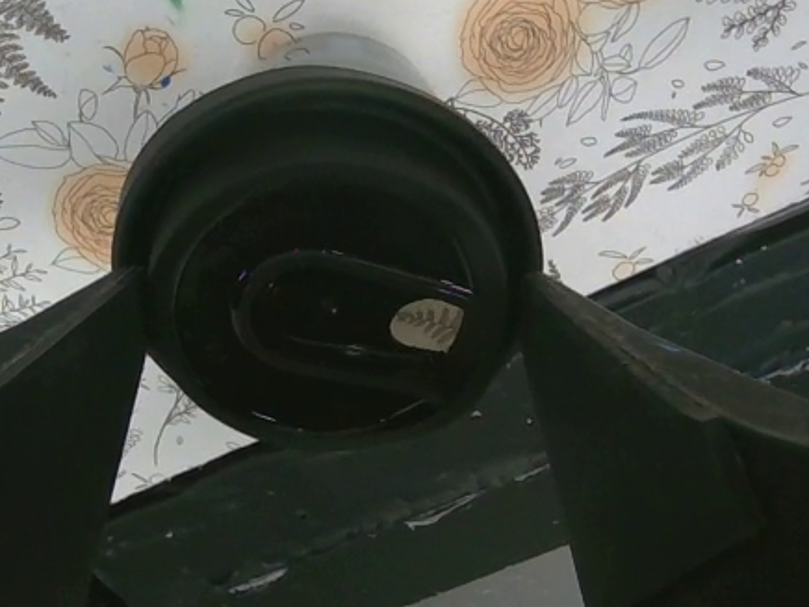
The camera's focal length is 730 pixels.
Operator: Tell me the width of the round black lid at (334, 236) in the real world.
A: 0.17 metres B: 0.08 metres
Robot: B: 0.08 metres
Operator: How far back from the lens is the round black lid at (334, 236)?
A: 0.29 metres B: 0.06 metres C: 0.14 metres D: 0.62 metres
Robot: C: 0.14 metres
